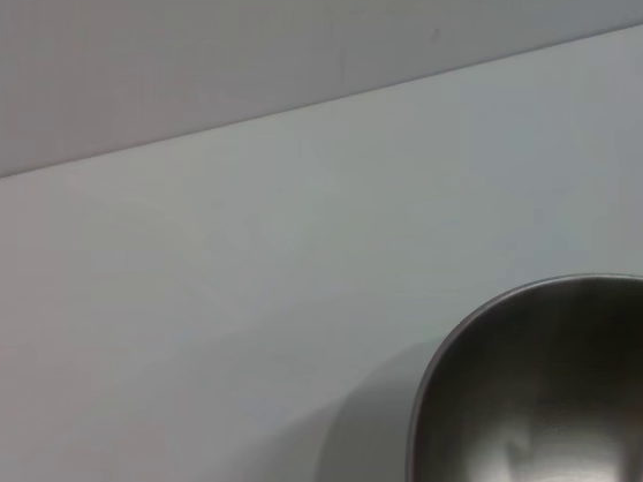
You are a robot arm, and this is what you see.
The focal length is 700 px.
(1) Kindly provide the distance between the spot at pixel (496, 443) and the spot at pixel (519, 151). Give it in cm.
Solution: 26 centimeters
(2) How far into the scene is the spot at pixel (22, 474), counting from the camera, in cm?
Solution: 32 centimeters
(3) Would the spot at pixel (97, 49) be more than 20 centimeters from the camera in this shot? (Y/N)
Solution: Y
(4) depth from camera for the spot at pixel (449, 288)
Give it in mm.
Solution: 421 millimeters
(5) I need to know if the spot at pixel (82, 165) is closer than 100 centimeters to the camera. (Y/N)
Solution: Y
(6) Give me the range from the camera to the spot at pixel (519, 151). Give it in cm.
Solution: 52 centimeters
